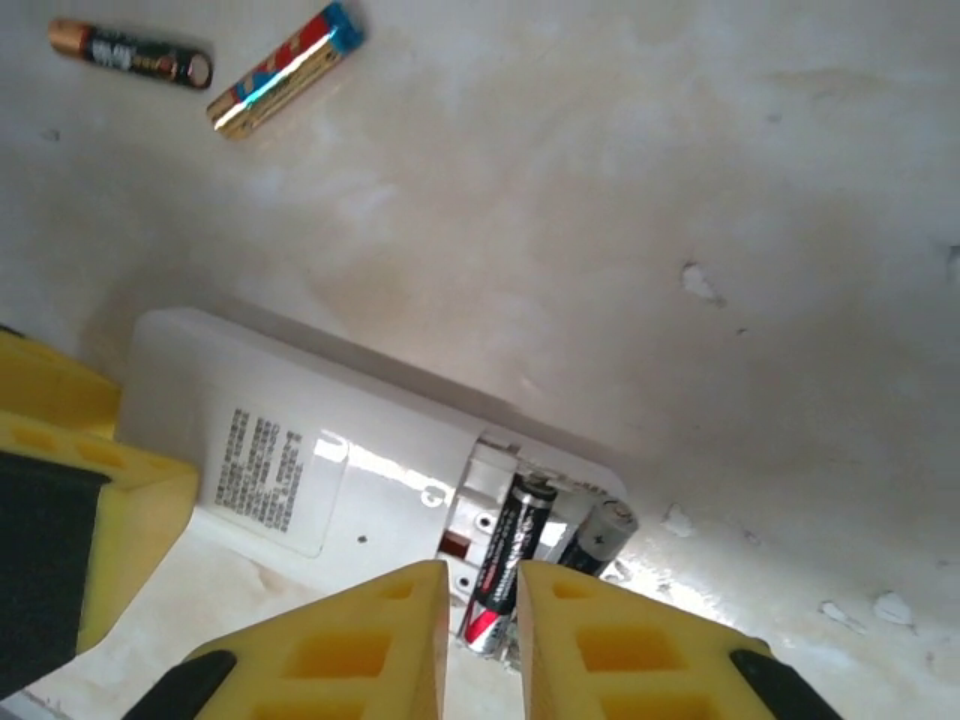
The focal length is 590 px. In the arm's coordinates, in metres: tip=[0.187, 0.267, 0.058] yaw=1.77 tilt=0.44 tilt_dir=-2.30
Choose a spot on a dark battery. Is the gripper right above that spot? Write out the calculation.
Dark battery: pixel (503, 548)
Going straight down, the gripper lands at: (524, 518)
Offset right in the picture ≈ -0.006 m
Offset up in the picture ≈ -0.007 m
Picture right, in the arm's axes = (cos(yaw), sin(yaw)) = (cos(1.77), sin(1.77)) = (-0.198, 0.980)
Picture up, in the arm's axes = (-sin(yaw), cos(yaw)) = (-0.980, -0.198)
Move = offset right * picture right + offset up * picture up = -0.006 * (-0.198, 0.980) + (-0.007) * (-0.980, -0.198) = (0.008, -0.004) m
Target = tip + move = (0.187, 0.267) + (0.008, -0.004) = (0.195, 0.263) m
Distance to move = sqrt(0.008^2 + (-0.004)^2) = 0.009 m
Lined up (within 0.02 m)? 0.009 < 0.02, so yes
